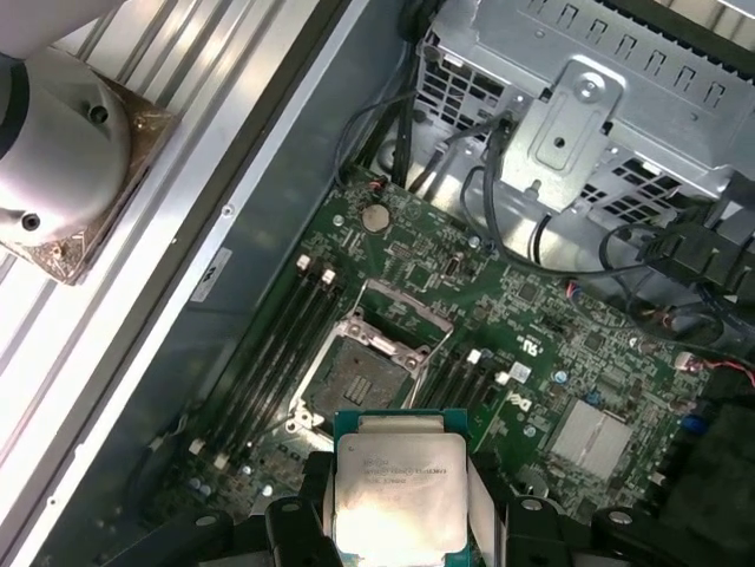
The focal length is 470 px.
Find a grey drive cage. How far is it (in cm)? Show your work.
Position in the image: (590, 106)
Opposite edges: (427, 34), (728, 179)
Apparent size = √((728 - 427)² + (179 - 34)²) = 334 px
Physical size ≈ 19.1 cm
Distance = focal length · physical size / apparent size = 470 · 19.1 / 334 = 26.9 cm
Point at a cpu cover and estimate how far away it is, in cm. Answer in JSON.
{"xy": [400, 310], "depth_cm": 34.0}
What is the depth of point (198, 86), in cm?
37.9
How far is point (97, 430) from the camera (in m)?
0.190
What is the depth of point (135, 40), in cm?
38.3
